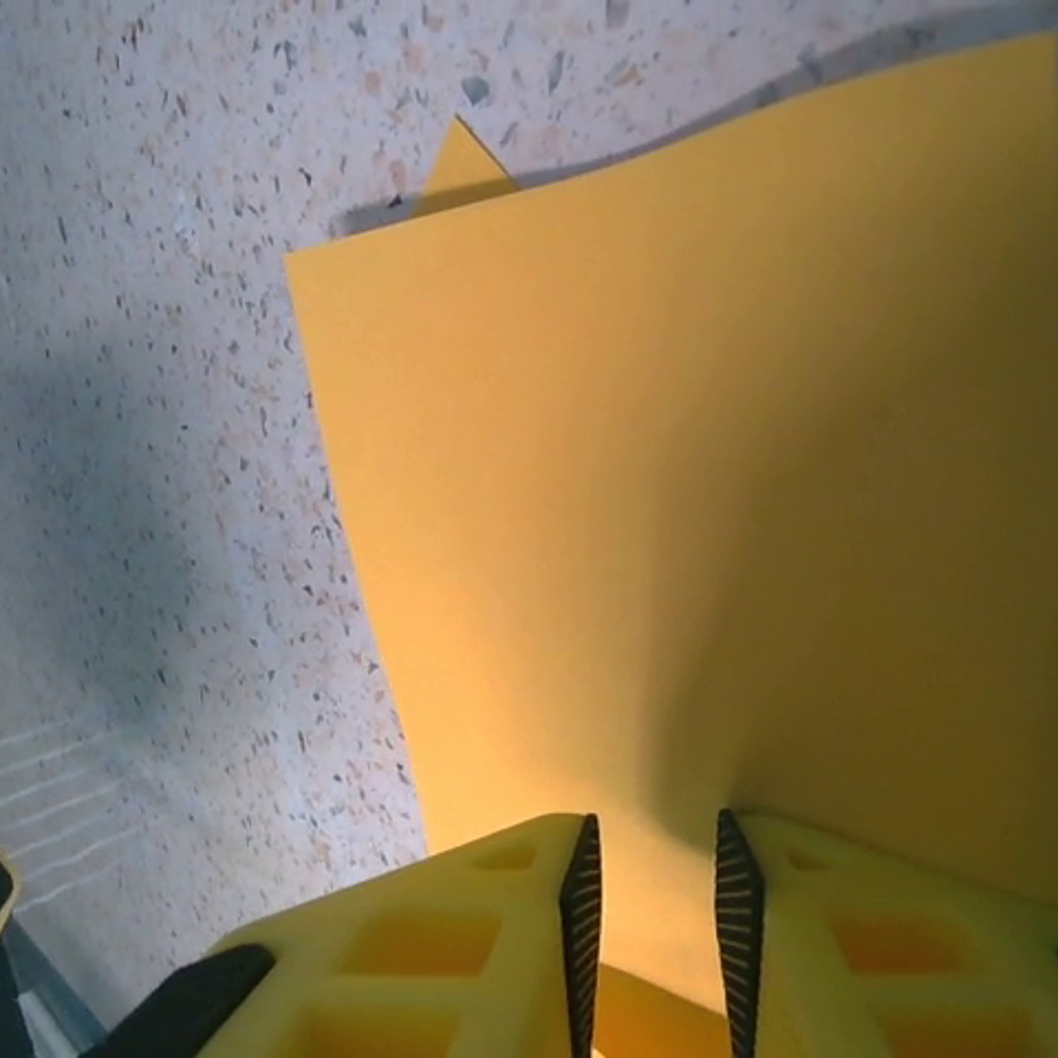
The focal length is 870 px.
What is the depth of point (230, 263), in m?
0.140
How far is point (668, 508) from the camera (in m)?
0.086
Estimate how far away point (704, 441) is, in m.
0.081
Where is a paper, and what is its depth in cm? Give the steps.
Position in the image: (697, 430)
Opposite edges: (664, 147), (848, 835)
Size in the image = √((848 - 664)² + (835 - 147)²) = 712 px
Actual size ≈ 6.6 cm
Depth = focal length · actual size / size in the image = 870 · 6.6 / 712 = 8.1 cm
